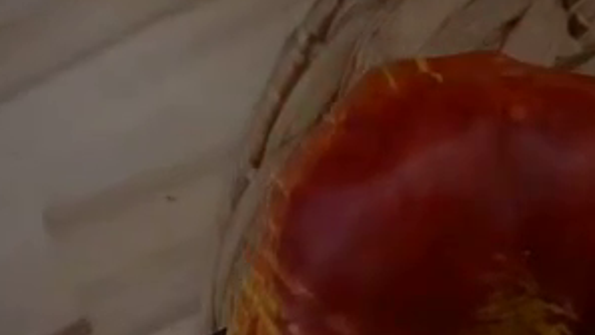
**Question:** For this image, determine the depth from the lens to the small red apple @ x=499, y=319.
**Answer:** 6.4 cm.

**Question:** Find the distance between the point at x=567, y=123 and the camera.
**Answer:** 6.5 cm.

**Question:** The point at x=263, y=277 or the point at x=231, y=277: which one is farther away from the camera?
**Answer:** The point at x=231, y=277.

